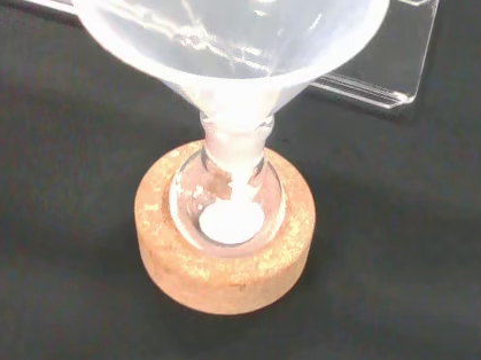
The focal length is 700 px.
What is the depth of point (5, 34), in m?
0.370
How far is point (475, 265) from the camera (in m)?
0.353
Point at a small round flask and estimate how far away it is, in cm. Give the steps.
Location: (231, 208)
Endpoints: (170, 187), (281, 187)
Size in the image = 281 − 170 = 111 px
Actual size ≈ 4.7 cm
Distance from the camera = focal length × actual size ÷ size in the image = 700 × 4.7 ÷ 111 = 29.6 cm
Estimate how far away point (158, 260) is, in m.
0.291
